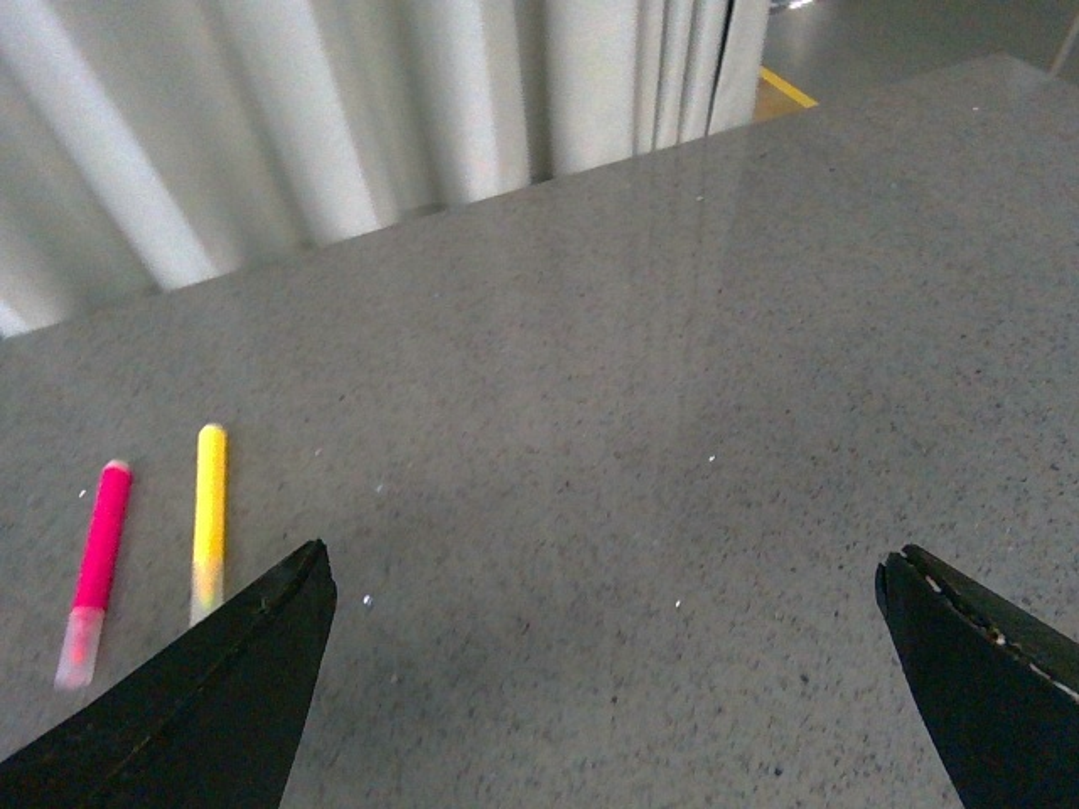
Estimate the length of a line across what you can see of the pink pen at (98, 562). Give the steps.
Real size ≈ 13.2 cm
Edge pixels: (71, 688), (121, 462)
Apparent size = sqrt((121 - 71)^2 + (688 - 462)^2) = 231 px
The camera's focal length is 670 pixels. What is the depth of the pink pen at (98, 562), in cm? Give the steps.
Depth = focal length * real size / apparent size = 670 * 13.2 / 231 = 38.3 cm
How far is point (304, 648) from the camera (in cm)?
9.1
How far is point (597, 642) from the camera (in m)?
0.322
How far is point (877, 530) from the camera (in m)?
0.346
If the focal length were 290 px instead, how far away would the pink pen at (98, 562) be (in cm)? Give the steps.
Depth = focal length * real size / apparent size = 290 * 13.2 / 231 = 16.6 cm
